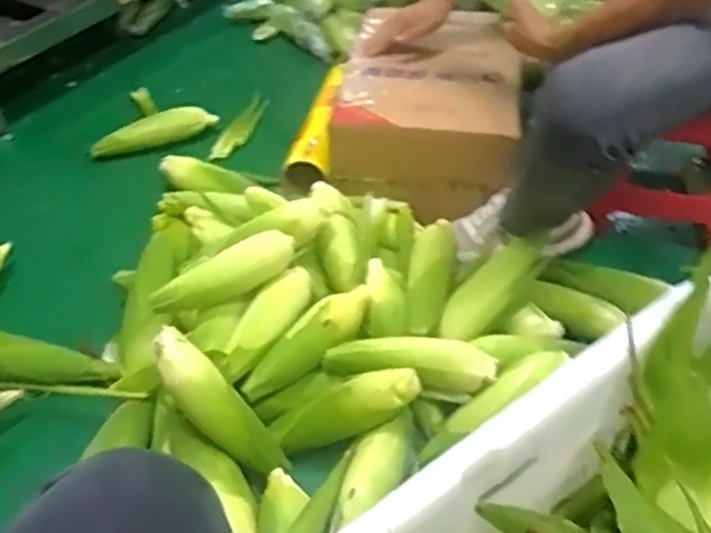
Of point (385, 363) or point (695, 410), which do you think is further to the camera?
point (385, 363)

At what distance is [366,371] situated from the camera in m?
0.951

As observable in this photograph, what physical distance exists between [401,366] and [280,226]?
289mm

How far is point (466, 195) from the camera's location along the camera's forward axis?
123.5 cm

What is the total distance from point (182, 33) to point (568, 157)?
133.1cm

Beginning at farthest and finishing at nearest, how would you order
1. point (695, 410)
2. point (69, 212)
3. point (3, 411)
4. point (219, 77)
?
point (219, 77) → point (69, 212) → point (3, 411) → point (695, 410)

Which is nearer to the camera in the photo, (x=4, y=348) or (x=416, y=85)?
(x=4, y=348)

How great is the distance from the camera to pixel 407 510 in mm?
531

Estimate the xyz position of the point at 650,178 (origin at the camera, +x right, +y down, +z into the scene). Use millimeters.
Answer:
(573, -170, 1416)

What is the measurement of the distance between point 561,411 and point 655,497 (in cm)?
13.9

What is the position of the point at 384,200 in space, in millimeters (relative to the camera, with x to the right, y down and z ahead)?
(48, -111, 1237)

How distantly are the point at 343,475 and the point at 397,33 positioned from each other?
2.645ft

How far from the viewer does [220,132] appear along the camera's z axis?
154.0 centimetres

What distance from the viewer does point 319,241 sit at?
3.607 feet

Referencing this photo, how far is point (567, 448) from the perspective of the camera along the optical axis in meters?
0.648

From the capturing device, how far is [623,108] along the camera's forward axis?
0.745m

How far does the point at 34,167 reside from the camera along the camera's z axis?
1533 mm

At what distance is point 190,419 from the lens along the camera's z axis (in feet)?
2.983

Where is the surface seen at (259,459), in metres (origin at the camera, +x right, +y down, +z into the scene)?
(-0.121, 0.244, 0.924)

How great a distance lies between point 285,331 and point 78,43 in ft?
4.159

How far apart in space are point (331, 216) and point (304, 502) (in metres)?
0.439

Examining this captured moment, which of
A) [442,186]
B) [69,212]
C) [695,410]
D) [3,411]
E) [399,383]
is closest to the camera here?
[695,410]

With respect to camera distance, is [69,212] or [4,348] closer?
[4,348]
